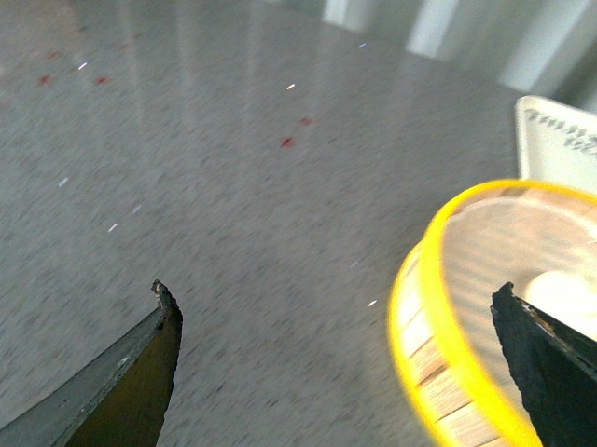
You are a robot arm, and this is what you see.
(1) the spot at (576,390) or the basket at (438,318) nearer to camera
Answer in a sentence.
Solution: Measured from the camera, the closer of the spot at (576,390) and the basket at (438,318) is the spot at (576,390).
(2) Given 0.3 m, is the spot at (284,102) nearer the camera than that?
Solution: nope
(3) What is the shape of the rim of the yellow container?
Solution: Rounded
(4) how far is the basket at (438,318) from the spot at (95,266) in real life
Answer in a sentence.
Solution: The Euclidean distance from the spot at (95,266) to the basket at (438,318) measures 0.236 m.
(5) I'm wondering how far the spot at (367,209) is from the spot at (83,356). Answer in a sentence.
Solution: Between the spot at (83,356) and the spot at (367,209), the distance is 0.263 m.
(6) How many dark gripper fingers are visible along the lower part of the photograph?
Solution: Two dark gripper fingers are visible.
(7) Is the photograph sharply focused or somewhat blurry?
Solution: Somewhat blurry
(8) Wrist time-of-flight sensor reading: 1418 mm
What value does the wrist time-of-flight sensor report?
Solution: 1418 mm
